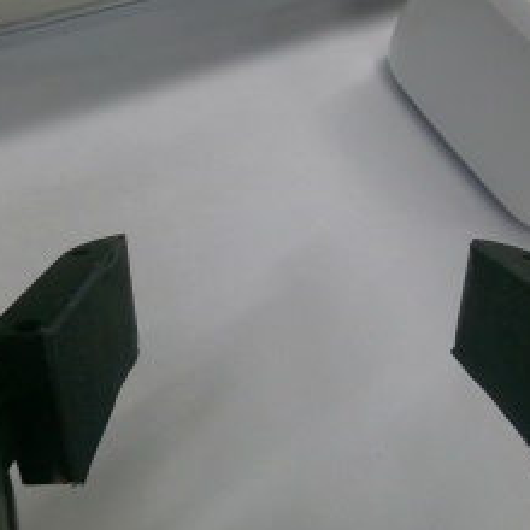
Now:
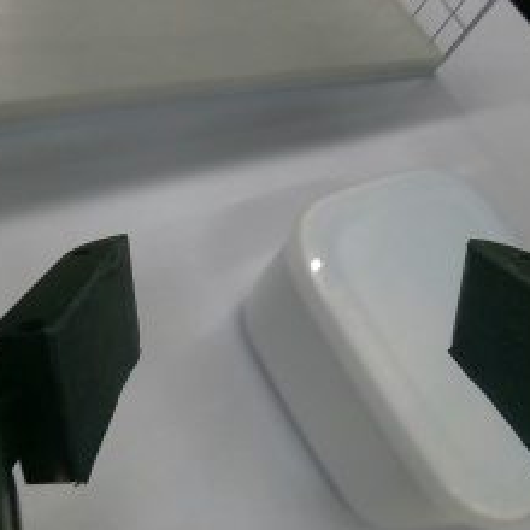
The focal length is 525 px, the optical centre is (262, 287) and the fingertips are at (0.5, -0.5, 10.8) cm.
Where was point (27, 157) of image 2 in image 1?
[97, 50]
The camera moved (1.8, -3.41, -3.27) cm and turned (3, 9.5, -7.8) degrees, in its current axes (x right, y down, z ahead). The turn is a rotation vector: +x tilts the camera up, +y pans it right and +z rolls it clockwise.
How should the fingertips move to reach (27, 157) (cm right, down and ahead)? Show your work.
Same point in image 1: (97, 50)
Lens distortion: small
Without the rotation = (97, 50) rotated by (-3, -9.5, 7.8) degrees = (35, 42)
Disparity in y = 42 - 157 = -115 px
Pixels from centre = 42 - 287 = -245 px
Depth = (focal length · move down - pixels from centre · move ahead) / disparity = (525 · (-3.41) - (-245) · (-3.27)) / (-115) = (-1790.25 - 801.15) / (-115) = -2591.4 / (-115) = 22.5 cm
Right of the camera = (x - centre x) · depth / focal length = (27 - 262) · 22.5 / 525 = -10.1 cm
Down from the camera = (y - centre y) · depth / focal length = (157 - 287) · 22.5 / 525 = -5.6 cm
Offset = (right, down, depth) - fingertips = (-10.1, -5.6, 22.5) - (0.5, -0.5, 10.8) = (-10.6, -5.1, 11.7) cm
Would closing now pinch that exact spot? no
